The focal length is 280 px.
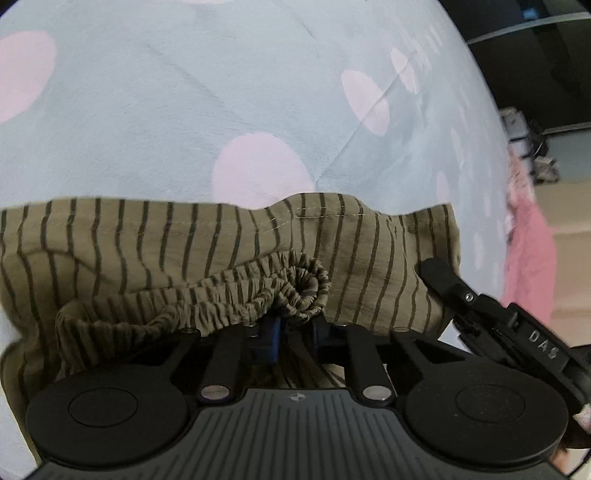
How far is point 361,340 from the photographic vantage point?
0.087 metres

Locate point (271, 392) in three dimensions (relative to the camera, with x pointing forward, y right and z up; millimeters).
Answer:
(61, -6, -36)

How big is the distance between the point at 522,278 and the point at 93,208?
924 millimetres

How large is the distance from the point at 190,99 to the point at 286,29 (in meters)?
0.111

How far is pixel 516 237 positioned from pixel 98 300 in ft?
3.208

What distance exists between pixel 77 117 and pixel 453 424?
173 millimetres

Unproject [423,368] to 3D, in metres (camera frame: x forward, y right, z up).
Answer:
(0.065, 0.035, -0.034)

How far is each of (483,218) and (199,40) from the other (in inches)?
21.73

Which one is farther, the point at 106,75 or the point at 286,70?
the point at 286,70

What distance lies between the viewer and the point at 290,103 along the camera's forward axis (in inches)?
6.44

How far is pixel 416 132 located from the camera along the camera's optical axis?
28.2 centimetres

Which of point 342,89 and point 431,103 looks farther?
point 431,103

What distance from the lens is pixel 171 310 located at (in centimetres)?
9.8

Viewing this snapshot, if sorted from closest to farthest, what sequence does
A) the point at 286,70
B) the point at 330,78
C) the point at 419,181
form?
the point at 286,70, the point at 330,78, the point at 419,181

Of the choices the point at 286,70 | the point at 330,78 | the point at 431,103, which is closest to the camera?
the point at 286,70

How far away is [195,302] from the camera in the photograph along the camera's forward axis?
104mm

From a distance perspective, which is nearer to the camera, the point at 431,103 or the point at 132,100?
the point at 132,100

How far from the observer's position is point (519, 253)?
651 mm

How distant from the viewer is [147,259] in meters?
0.098

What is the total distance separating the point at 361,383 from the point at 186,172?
115 millimetres

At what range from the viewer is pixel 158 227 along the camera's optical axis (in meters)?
0.101

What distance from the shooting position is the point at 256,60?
14.7 centimetres

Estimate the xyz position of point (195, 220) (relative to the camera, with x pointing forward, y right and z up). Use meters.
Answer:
(0.109, -0.042, 0.011)
